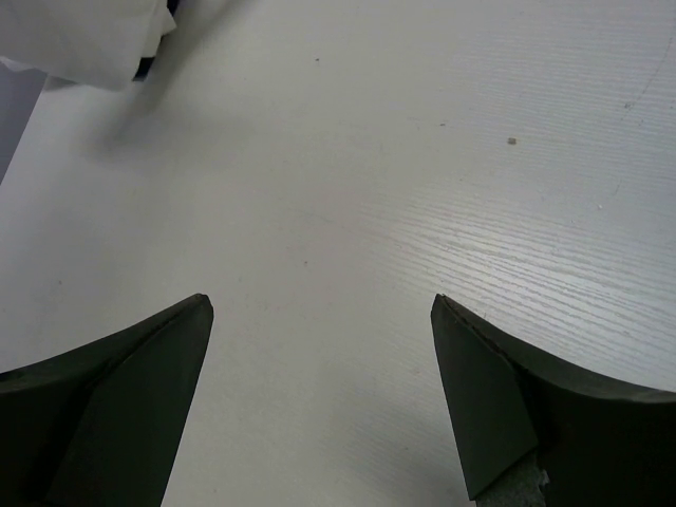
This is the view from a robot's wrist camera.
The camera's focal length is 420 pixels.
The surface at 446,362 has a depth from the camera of 133 millimeters.
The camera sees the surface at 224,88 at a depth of 449 millimeters.
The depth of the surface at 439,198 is 313 millimeters.
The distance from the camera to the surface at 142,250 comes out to 452 millimeters.
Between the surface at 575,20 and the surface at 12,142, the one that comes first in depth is the surface at 575,20.
